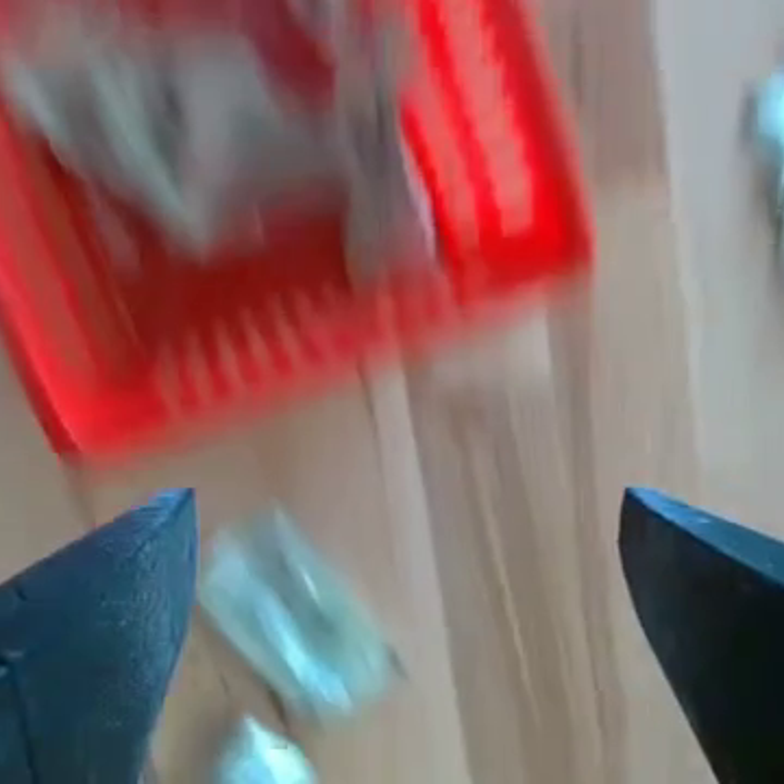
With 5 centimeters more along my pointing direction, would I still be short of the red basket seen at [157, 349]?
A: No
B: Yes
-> B
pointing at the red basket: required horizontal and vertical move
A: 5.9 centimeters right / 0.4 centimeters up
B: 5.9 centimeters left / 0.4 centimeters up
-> B
